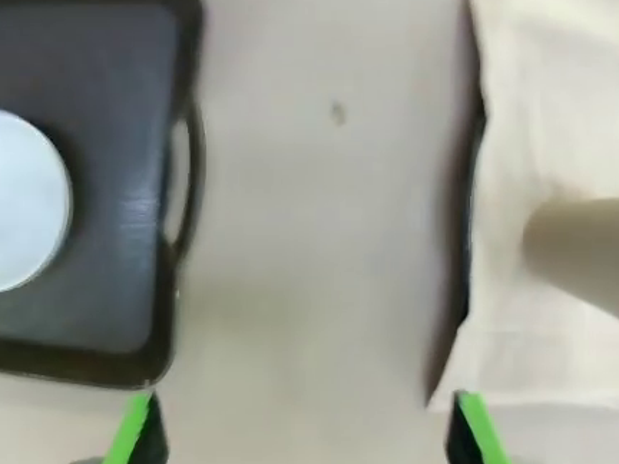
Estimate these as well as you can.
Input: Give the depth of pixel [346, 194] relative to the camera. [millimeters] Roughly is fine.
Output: 364
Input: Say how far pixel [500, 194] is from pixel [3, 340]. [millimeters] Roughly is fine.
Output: 386
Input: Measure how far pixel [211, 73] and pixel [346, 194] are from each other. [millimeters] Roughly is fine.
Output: 127
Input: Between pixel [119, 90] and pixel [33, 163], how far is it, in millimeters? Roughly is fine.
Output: 78
